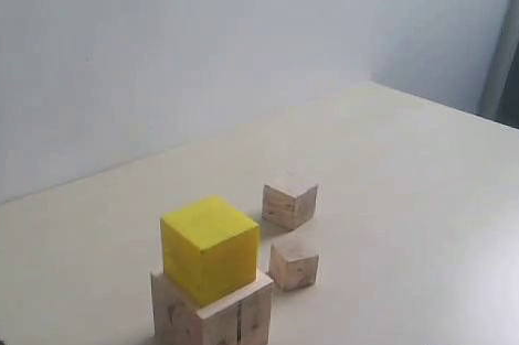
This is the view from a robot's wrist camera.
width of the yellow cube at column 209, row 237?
roughly 9.2cm
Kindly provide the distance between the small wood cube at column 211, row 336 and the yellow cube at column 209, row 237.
roughly 8.8cm
